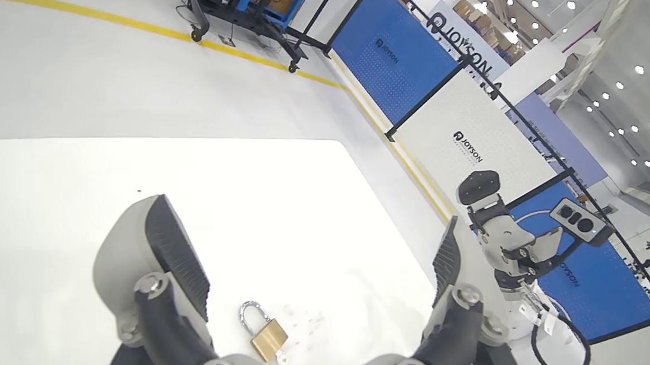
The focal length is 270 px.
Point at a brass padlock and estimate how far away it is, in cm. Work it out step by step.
Position in the image: (269, 339)
Edges: (243, 304), (286, 363)
Size in pixels = sqrt((286 - 243)**2 + (363 - 304)**2) = 73 px
Real size ~ 9.8 cm
Distance from the camera = focal length * real size / size in pixels = 270 * 9.8 / 73 = 36.2 cm
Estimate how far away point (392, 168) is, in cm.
287.1
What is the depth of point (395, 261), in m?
0.660
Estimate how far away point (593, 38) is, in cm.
377.4
